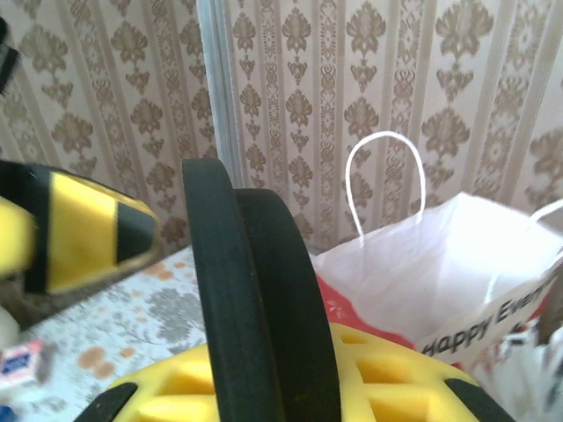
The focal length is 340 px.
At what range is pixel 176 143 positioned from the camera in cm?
76.6

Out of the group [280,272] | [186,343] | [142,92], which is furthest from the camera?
[142,92]

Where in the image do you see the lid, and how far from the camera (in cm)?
[256,291], 4.9 cm

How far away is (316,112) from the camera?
2.120 feet

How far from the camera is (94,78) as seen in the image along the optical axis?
0.609 meters

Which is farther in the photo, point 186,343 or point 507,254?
point 186,343

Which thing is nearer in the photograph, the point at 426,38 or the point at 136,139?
the point at 426,38

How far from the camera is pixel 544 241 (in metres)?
0.320

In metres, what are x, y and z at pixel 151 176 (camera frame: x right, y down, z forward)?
(-0.289, -0.075, 0.748)

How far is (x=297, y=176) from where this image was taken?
2.457 feet

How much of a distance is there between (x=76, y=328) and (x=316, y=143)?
1.797 ft

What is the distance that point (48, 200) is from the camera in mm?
158

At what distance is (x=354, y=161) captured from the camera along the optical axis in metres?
0.626

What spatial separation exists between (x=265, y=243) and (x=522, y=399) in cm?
27.7

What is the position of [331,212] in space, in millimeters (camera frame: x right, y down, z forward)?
(98, 3, 720)

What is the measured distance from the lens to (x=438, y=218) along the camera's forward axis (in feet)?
1.216

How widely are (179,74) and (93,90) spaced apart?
0.586ft

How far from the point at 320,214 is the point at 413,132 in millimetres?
280
